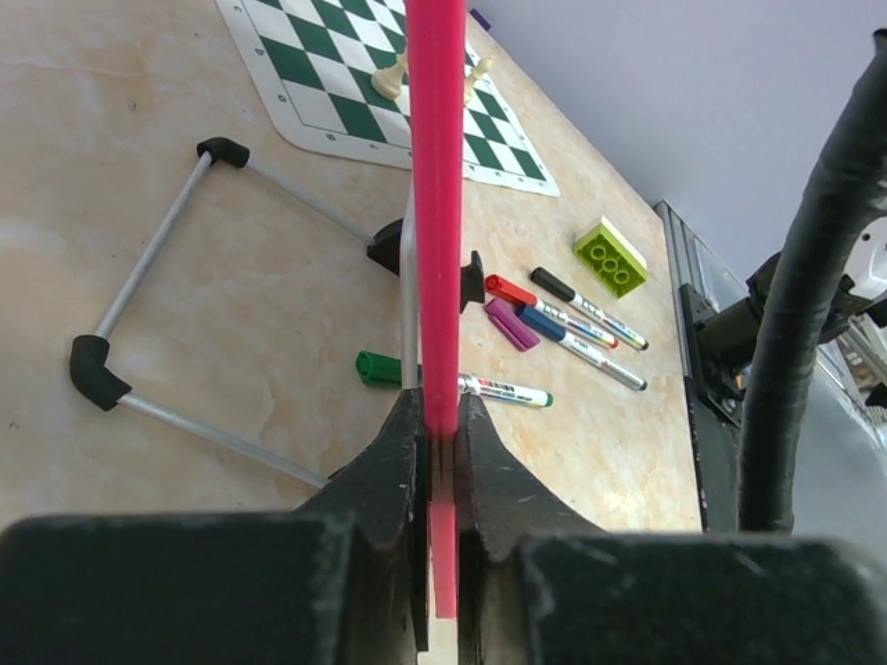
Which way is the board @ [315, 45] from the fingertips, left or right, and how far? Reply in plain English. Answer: The sideways correction needed to align the end effector with the board @ [315, 45] is 0.090m to the left.
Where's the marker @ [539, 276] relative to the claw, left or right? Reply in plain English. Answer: To grasp the marker @ [539, 276], the jaws have to slide right.
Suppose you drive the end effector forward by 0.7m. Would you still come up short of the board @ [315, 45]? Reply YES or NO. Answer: NO
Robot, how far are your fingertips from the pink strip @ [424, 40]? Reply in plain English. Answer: Measured at the fingertips, my distance to the pink strip @ [424, 40] is 0.098m.
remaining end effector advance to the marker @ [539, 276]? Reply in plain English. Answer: Projected onto the approach axis, the distance from the fingertips to the marker @ [539, 276] comes to 0.242m.
